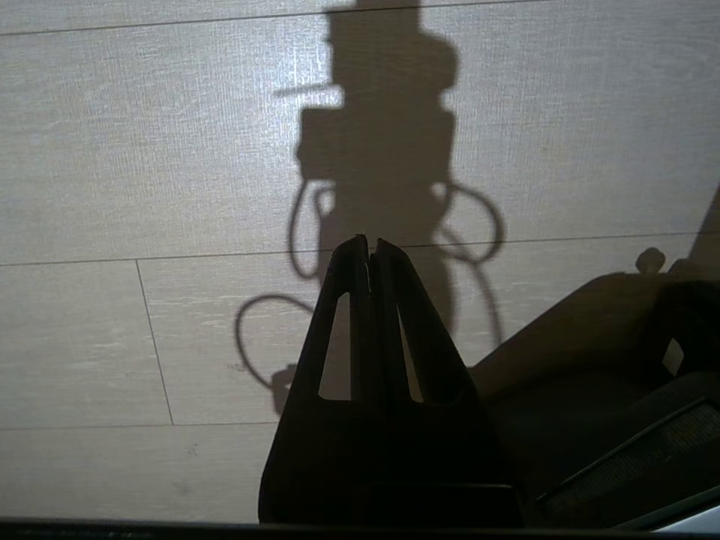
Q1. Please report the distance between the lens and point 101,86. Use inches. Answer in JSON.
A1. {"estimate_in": 15.4}

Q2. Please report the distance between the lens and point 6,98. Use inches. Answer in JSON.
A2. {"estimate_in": 15.4}

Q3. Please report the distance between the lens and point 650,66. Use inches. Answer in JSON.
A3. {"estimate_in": 16.2}

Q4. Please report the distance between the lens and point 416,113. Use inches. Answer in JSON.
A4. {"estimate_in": 16.4}

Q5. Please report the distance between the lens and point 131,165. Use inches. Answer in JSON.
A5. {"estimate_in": 16.4}

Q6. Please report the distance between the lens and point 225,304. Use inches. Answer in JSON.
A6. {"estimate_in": 18.5}

